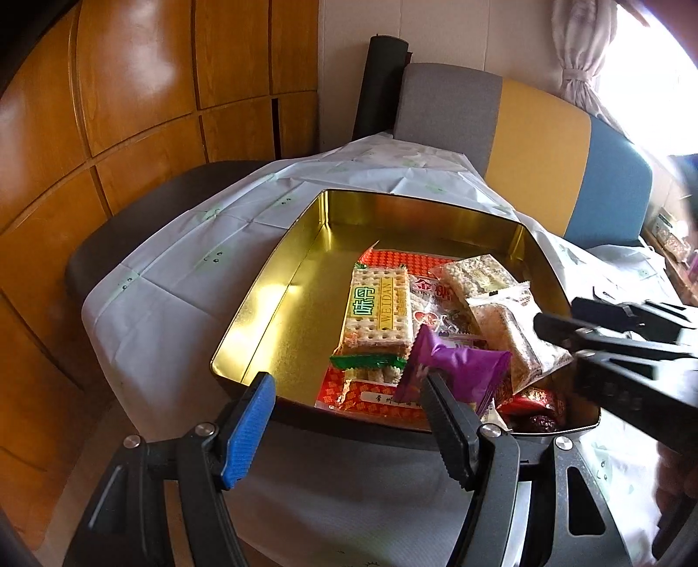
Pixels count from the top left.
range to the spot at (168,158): 57.6 cm
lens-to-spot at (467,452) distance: 6.4 cm
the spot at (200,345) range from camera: 21.8 cm
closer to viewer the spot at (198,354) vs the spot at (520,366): the spot at (520,366)
